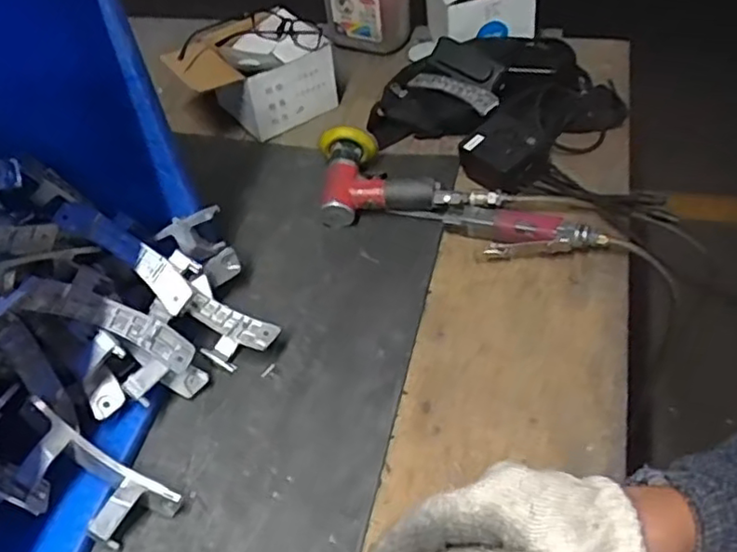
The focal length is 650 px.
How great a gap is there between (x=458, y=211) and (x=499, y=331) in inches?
6.03

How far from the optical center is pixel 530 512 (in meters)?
0.35

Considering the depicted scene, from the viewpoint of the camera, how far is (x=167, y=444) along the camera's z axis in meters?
0.59

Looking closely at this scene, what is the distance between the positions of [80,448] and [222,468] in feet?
0.39

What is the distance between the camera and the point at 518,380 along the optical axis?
593 millimetres

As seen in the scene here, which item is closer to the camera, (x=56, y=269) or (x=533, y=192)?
(x=56, y=269)

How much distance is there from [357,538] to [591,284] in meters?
0.34

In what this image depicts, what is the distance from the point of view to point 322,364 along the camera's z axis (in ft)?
2.09

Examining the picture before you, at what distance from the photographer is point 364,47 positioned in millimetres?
1006

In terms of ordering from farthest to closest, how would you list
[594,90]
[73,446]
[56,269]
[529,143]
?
[594,90] > [529,143] > [56,269] > [73,446]

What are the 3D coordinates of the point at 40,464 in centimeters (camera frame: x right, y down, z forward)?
(-26.1, 15.0, 51.3)

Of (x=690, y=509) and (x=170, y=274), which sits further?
(x=170, y=274)

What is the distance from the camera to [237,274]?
0.69 metres

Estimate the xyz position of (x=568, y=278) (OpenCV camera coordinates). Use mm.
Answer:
(203, 2, 658)

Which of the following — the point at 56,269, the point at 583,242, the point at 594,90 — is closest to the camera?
the point at 56,269

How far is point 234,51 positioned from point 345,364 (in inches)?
17.78

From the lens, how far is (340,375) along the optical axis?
62.7 centimetres

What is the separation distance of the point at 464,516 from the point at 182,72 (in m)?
0.70

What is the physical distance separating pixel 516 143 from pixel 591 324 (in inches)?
9.21

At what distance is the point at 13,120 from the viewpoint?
0.60 m

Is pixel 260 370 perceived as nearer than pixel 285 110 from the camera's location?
Yes

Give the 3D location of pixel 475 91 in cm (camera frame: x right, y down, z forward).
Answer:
(13.1, -22.7, 79.4)

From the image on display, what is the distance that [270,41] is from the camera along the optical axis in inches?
34.21
